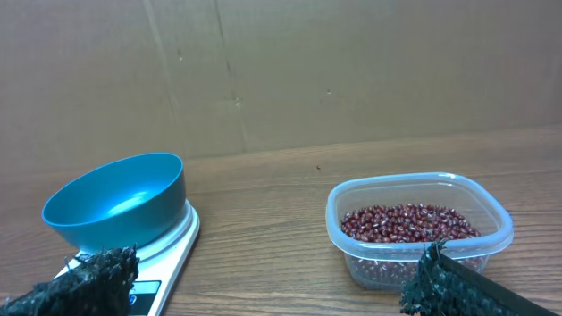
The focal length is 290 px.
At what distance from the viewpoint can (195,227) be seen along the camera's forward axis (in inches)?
15.46

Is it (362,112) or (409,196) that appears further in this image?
(362,112)

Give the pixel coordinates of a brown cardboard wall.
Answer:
(353, 70)

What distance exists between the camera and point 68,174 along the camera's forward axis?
0.70 m

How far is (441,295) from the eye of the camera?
8.2 cm

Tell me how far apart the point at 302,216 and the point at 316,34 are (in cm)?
33.7

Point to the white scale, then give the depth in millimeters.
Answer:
(169, 248), 356 millimeters

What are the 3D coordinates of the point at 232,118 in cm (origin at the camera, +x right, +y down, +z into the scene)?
(-10.4, -8.6, 62.7)

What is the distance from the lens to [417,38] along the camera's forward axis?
52.2cm

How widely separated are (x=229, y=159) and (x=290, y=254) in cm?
33.5

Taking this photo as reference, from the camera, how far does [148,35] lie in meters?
0.57

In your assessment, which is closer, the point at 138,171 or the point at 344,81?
the point at 138,171

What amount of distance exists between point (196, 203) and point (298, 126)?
264 millimetres

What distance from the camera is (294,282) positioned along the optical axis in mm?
314

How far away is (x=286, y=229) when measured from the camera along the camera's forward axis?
1.296 ft

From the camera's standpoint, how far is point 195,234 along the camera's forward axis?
0.39m

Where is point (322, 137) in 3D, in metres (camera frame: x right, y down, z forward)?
(0.088, -0.043, 0.624)

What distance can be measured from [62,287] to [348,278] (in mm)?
290

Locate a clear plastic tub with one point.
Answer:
[353, 199]

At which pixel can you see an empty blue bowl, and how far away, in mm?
(117, 199), 427 mm

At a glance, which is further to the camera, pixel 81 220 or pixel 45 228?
pixel 45 228
